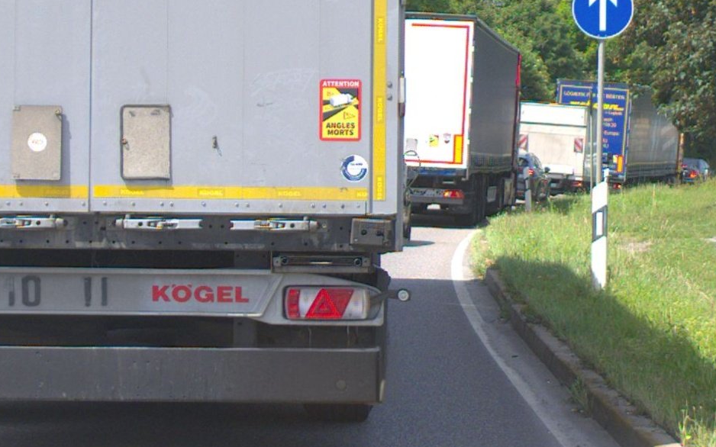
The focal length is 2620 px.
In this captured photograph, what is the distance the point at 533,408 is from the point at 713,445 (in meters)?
3.26

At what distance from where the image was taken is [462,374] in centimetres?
1643

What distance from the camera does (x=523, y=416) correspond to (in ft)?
46.0

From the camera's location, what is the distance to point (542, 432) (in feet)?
43.7

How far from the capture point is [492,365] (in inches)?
673

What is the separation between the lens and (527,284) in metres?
24.0

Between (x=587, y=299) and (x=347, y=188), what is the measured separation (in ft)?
32.2

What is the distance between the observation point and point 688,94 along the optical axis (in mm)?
60410

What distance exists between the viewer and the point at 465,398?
14934 mm

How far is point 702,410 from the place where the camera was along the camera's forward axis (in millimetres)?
12513

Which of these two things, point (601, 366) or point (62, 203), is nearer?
point (62, 203)

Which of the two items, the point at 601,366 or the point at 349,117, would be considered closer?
the point at 349,117

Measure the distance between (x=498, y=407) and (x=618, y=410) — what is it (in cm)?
98

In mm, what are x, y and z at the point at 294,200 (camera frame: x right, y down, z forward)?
(-254, -91, 10496)

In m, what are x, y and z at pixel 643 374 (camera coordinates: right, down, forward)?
(1.55, 0.81, 14.35)

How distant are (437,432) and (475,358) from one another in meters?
4.41

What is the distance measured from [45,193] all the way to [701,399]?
414 centimetres

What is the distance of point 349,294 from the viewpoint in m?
10.7

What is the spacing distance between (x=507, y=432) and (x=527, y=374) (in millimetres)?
3281

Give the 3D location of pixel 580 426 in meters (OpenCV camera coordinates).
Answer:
(1.15, 1.04, 13.63)
